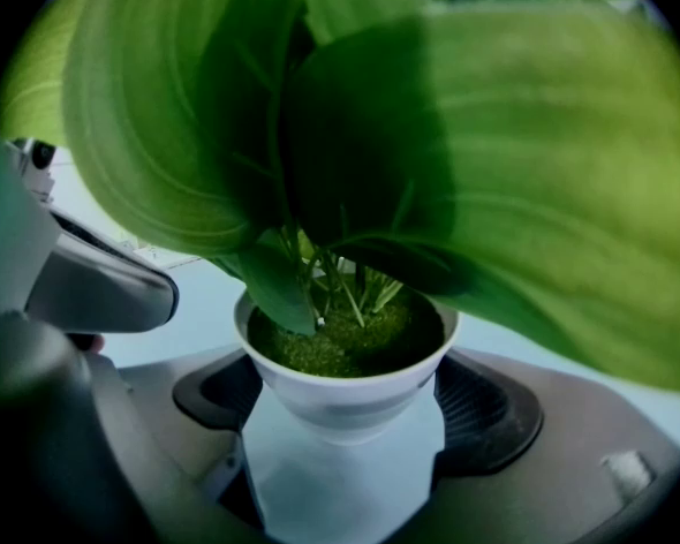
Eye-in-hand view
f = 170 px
Prompt: camera to the spot at [203, 269] distance pls
Tell me briefly.
Response: About 0.417 meters from the camera.

Prompt: camera to the spot at [339, 330] distance pls
Tell me briefly.
Response: About 0.080 meters from the camera.

Prompt: camera to the spot at [211, 335] distance pls
Tell me briefly.
Response: About 0.188 meters from the camera.

